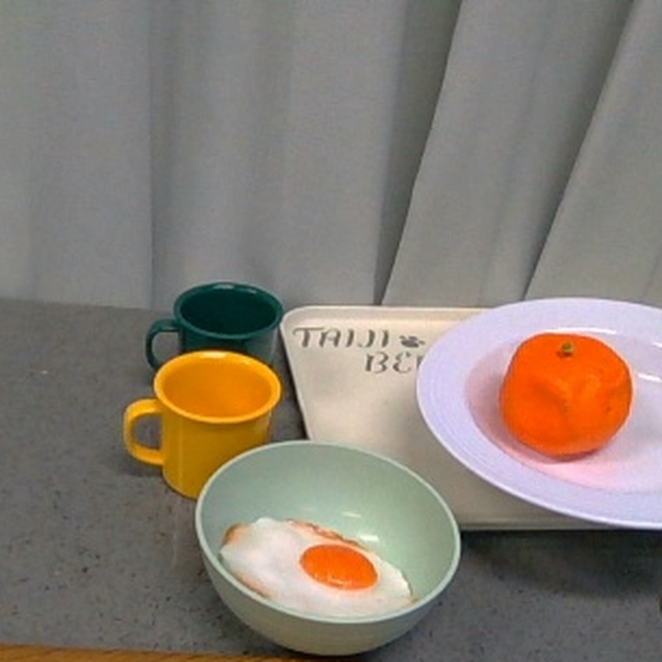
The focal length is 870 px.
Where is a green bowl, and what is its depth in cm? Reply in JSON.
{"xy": [354, 491], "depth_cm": 50.3}
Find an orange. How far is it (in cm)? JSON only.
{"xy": [567, 387], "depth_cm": 51.0}
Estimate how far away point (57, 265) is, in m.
0.746
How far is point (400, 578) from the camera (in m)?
0.469
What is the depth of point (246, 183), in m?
0.699
